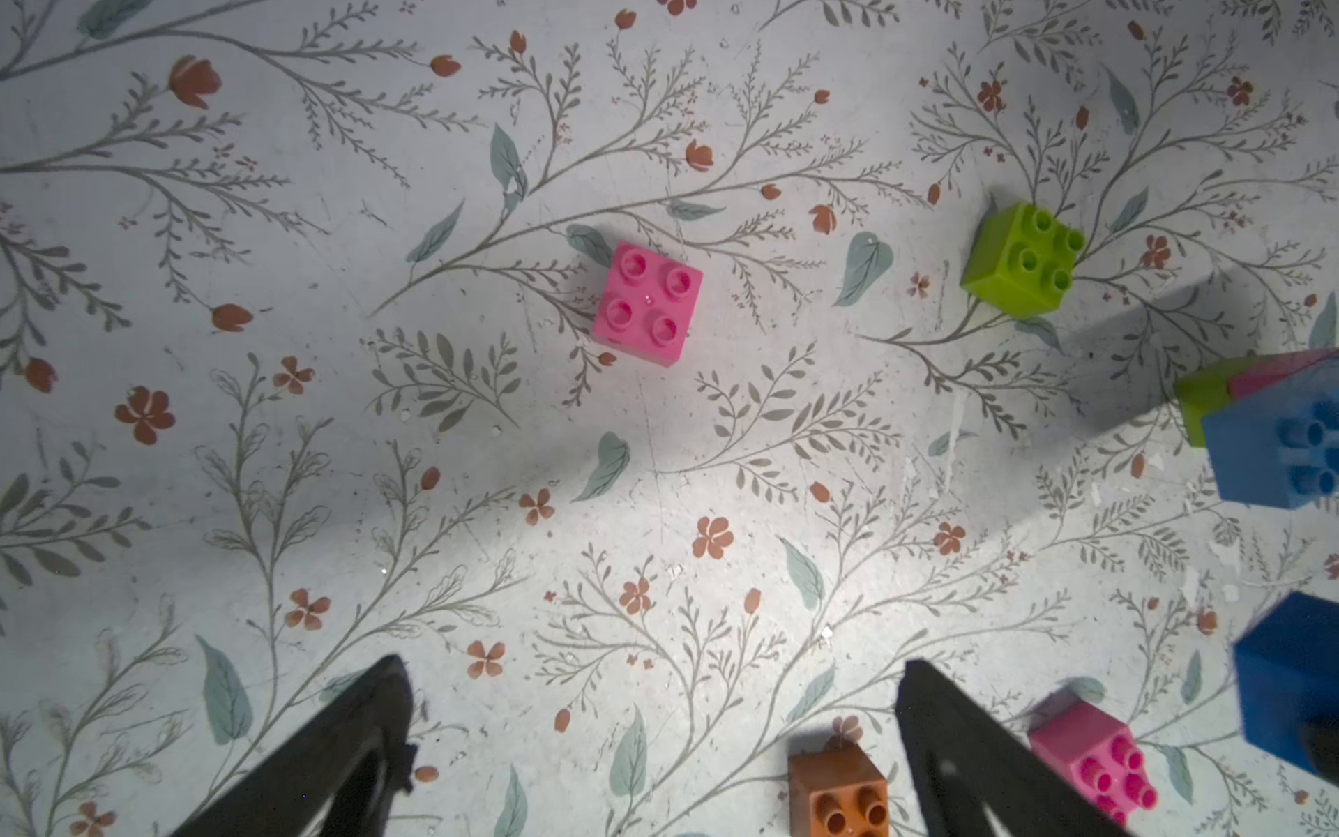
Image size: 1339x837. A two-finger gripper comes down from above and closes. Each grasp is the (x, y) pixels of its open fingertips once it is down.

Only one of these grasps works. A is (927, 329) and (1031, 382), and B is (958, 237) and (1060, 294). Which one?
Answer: B

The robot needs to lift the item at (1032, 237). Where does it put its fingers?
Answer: [[932, 229], [1083, 300]]

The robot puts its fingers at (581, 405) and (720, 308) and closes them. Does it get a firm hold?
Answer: No

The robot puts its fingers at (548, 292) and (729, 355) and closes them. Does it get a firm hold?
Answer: Yes

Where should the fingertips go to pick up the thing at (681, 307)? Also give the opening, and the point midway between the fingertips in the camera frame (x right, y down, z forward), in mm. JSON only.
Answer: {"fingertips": [[575, 285], [712, 336]], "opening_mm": 54, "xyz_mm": [-9, -38, 175]}

